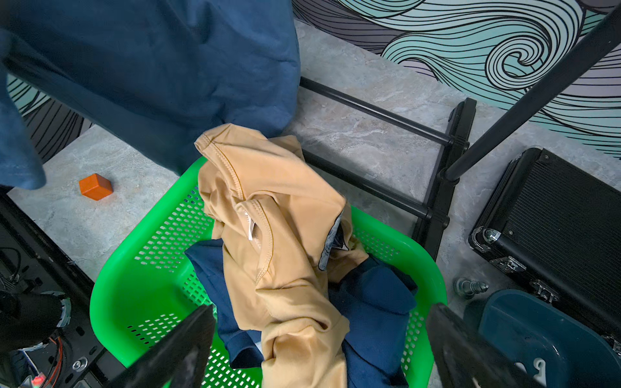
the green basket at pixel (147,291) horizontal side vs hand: left
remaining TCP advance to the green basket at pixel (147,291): 14.7cm
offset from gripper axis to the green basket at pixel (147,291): 23.5cm left, 16.1cm down
